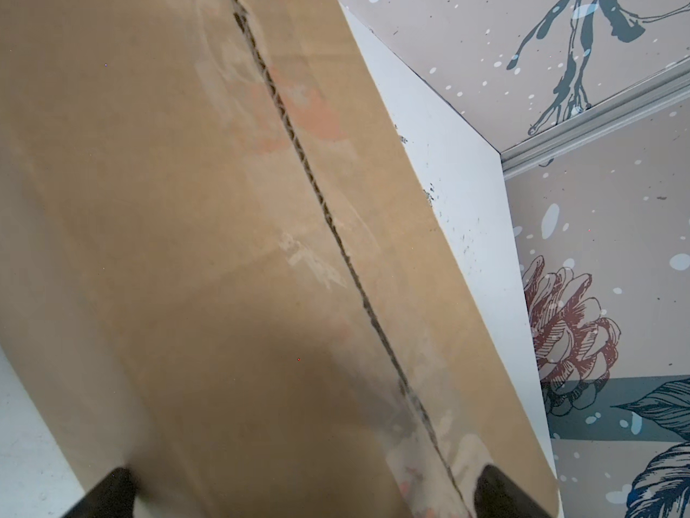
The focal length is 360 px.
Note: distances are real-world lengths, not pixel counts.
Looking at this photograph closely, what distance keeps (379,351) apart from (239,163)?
0.064m

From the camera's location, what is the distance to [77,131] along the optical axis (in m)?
0.069

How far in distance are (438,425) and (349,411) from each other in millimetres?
41

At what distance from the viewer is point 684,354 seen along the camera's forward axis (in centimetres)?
57.4

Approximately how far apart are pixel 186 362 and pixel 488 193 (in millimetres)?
690

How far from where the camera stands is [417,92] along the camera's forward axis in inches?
23.10

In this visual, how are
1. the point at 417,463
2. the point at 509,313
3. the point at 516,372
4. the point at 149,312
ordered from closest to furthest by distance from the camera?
the point at 149,312, the point at 417,463, the point at 516,372, the point at 509,313

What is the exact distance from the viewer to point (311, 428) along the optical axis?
0.086 metres

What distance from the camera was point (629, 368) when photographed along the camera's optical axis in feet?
2.013

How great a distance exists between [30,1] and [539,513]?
0.143 metres

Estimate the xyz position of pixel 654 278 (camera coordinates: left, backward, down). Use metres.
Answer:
(-0.471, -0.622, 0.031)

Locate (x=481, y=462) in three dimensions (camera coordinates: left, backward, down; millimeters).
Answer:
(-48, -135, 68)

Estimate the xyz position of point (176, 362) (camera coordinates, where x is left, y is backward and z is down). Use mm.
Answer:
(34, -68, 19)

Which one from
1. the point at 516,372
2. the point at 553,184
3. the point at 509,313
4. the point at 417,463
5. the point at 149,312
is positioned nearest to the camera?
the point at 149,312

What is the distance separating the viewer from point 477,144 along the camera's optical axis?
2.342 ft

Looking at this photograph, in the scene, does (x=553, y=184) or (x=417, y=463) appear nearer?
(x=417, y=463)

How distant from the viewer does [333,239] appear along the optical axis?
0.109 metres

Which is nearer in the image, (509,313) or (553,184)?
(509,313)

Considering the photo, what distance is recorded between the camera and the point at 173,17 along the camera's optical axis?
3.56 inches

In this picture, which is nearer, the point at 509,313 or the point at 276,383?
the point at 276,383

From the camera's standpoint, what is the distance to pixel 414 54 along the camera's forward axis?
61.8 cm

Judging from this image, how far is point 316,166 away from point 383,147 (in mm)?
40

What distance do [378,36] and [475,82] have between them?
203 mm
